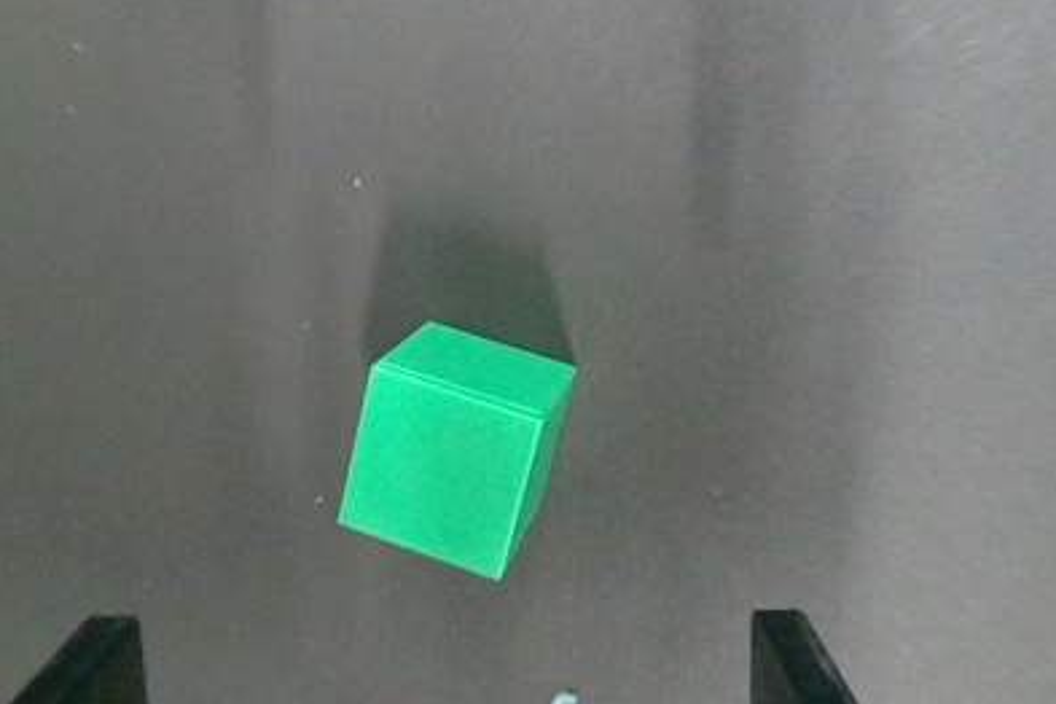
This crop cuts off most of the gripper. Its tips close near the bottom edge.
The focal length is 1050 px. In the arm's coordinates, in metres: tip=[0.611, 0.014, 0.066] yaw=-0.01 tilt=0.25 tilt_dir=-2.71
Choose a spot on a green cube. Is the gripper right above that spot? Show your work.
Green cube: pixel (463, 412)
Going straight down, the gripper lands at: (503, 580)
Offset right in the image ~ -0.006 m
Offset up in the image ~ 0.033 m
Image right, in the arm's axes = (cos(yaw), sin(yaw)) = (cos(-0.01), sin(-0.01)) = (1.000, -0.010)
Image up, in the arm's axes = (-sin(yaw), cos(yaw)) = (0.010, 1.000)
Move = offset right * image right + offset up * image up = -0.006 * (1.000, -0.010) + 0.033 * (0.010, 1.000) = (-0.006, 0.033) m
Goal = tip + move = (0.611, 0.014) + (-0.006, 0.033) = (0.605, 0.047) m
Distance to move = sqrt((-0.006)**2 + 0.033**2) = 0.034 m
Lined up (within 0.02 m)? 0.034 >= 0.02, so no
